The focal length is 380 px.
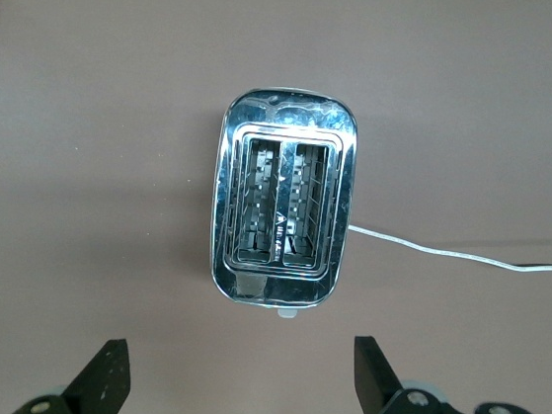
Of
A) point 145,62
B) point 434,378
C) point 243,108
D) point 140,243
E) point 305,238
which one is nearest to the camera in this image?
point 243,108

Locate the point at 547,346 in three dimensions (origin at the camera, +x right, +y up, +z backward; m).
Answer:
(0.464, -0.238, -0.660)

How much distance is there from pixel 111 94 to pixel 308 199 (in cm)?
34.6

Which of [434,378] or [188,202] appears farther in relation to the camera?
[434,378]

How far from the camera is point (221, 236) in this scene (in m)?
0.434

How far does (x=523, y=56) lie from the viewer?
0.587 m

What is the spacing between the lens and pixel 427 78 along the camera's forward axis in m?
0.588

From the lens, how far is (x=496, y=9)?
1.888 feet

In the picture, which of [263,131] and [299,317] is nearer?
[263,131]

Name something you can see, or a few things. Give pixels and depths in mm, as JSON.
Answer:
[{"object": "toaster", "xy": [282, 209], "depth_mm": 430}]

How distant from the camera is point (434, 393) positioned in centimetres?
66.7

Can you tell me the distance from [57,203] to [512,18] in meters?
0.758

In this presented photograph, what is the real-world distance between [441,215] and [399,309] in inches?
6.70

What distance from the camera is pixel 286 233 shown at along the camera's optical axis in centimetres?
47.9

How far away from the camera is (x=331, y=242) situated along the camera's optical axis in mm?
438

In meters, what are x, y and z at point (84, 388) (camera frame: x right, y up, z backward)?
(-0.058, -0.055, -0.114)

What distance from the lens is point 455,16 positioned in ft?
1.887

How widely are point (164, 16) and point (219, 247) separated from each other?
0.369m
